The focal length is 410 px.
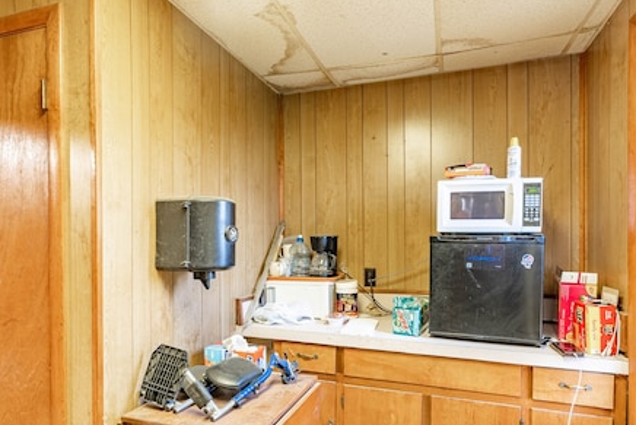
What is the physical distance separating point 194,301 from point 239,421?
70cm

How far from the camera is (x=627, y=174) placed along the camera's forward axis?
6.00 ft

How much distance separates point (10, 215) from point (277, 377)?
49.6 inches

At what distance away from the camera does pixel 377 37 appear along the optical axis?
222cm

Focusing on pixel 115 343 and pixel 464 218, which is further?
pixel 464 218

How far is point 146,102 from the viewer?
164 centimetres

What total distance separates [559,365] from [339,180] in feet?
5.49

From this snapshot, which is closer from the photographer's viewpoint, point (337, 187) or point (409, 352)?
point (409, 352)

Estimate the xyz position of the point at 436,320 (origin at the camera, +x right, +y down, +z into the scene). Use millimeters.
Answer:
(586, 543, 2050)

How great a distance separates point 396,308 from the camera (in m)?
2.16

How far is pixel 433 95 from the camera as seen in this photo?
2765 millimetres

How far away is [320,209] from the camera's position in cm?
293

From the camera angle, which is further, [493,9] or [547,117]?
[547,117]

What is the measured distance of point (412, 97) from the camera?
2804 mm

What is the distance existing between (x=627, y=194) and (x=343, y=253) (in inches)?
61.8

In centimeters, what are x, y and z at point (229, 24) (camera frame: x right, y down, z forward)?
(-43, -90, 203)

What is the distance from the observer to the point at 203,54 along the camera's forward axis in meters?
2.08

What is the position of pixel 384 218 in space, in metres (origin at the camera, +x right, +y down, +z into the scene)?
(0.44, 0.05, 2.80)

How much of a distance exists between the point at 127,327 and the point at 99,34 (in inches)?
41.3

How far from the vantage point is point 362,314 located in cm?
268

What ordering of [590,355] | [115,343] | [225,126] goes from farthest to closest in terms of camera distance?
[225,126] → [590,355] → [115,343]

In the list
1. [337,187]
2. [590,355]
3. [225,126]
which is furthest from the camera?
[337,187]

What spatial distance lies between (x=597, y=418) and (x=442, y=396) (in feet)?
2.06
